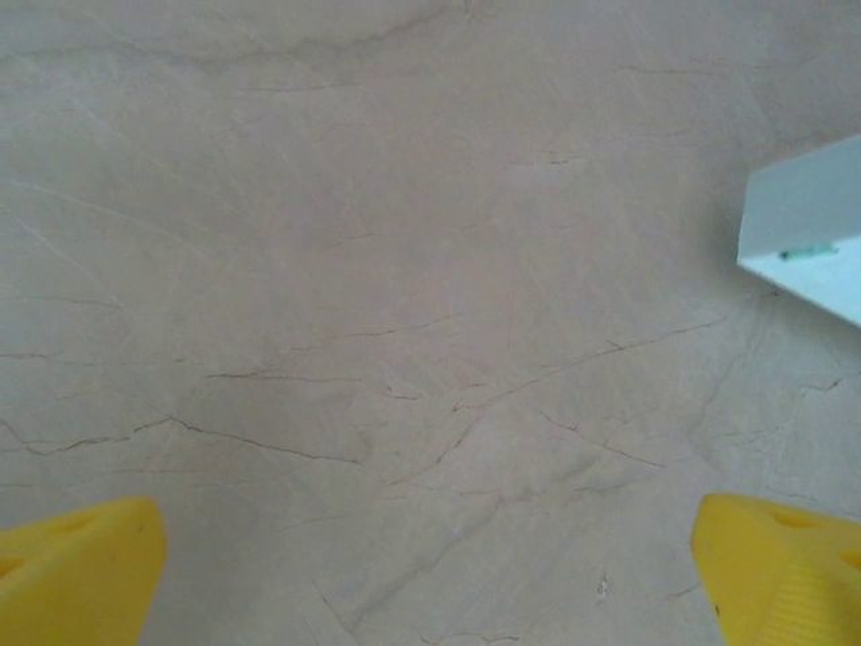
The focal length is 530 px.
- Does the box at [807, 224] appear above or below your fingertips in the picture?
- above
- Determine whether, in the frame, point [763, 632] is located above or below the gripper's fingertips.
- below
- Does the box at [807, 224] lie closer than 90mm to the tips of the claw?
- no
